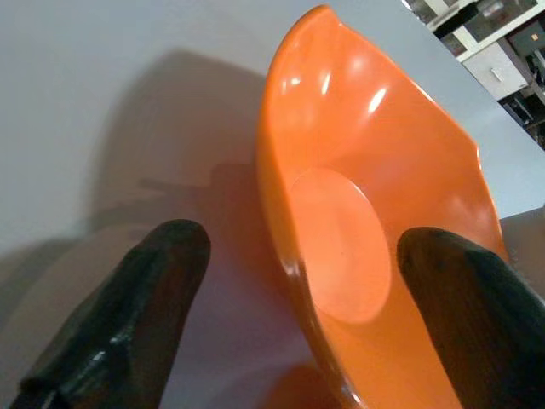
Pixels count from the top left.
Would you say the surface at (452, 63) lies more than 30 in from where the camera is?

No

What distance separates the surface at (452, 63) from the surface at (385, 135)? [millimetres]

406 mm

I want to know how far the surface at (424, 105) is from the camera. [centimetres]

20.4 cm

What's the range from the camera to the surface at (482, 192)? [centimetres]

22.0 cm

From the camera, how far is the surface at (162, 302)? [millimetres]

70 mm

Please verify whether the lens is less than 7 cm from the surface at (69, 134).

No

